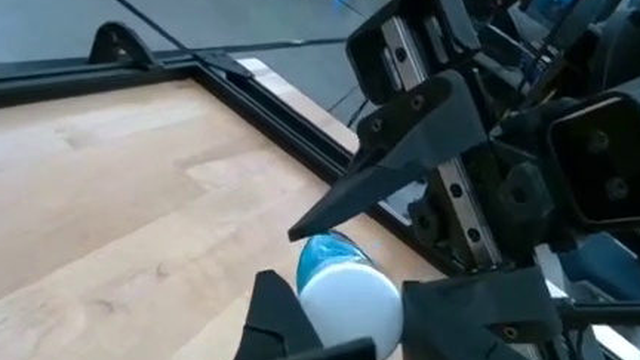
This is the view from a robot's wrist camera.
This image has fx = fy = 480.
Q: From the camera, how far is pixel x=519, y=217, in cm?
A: Looks like 18.7 cm.
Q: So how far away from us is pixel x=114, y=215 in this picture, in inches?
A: 15.3 in or so.
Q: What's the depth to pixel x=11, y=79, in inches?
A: 17.0 in.
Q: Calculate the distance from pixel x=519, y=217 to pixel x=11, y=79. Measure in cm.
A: Approximately 43.3 cm.
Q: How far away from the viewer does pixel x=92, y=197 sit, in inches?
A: It's roughly 15.5 in from the lens.
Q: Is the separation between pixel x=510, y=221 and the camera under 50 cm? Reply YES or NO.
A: YES
